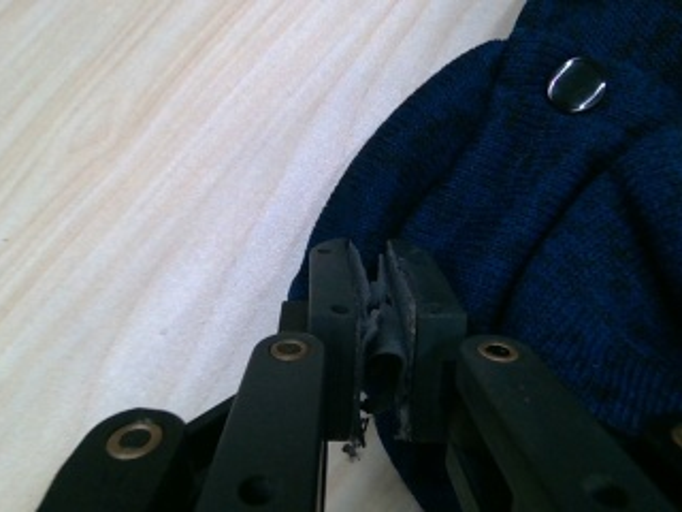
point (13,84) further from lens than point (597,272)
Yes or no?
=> yes
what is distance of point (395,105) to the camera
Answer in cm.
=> 13.8
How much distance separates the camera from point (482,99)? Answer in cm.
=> 11.0
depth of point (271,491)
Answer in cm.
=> 4.8
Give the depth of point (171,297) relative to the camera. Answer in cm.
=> 13.2
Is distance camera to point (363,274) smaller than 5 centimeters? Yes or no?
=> no
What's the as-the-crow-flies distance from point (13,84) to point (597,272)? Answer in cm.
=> 19.1
